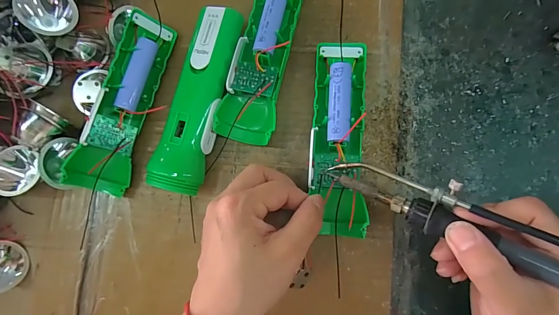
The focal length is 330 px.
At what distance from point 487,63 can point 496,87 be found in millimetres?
22

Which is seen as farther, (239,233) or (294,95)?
(294,95)

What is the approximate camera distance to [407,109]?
284 mm

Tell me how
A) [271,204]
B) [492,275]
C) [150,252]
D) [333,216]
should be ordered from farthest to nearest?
[150,252] > [333,216] > [271,204] > [492,275]

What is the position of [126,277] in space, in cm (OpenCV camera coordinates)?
(-13.7, 10.7, 29.1)

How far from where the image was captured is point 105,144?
0.272m

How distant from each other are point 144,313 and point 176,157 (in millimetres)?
144

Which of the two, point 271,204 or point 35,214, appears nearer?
point 271,204

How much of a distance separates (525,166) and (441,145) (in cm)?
6.8

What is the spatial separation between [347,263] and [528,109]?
0.652 feet

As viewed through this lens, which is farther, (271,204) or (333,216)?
(333,216)

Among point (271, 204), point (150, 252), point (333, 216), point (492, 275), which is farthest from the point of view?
point (150, 252)

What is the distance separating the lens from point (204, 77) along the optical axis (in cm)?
27.2

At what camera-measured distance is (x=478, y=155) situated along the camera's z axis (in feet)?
0.903

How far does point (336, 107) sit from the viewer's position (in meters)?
0.256

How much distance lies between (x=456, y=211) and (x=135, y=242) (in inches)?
10.27

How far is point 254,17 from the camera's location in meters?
0.280

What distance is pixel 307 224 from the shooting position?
215 millimetres

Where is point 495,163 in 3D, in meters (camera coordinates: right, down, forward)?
(0.182, 0.005, 0.274)

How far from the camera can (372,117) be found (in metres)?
0.283

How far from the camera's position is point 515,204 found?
0.198m

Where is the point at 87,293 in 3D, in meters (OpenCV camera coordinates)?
(-0.168, 0.119, 0.285)

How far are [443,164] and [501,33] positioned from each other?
4.77 inches
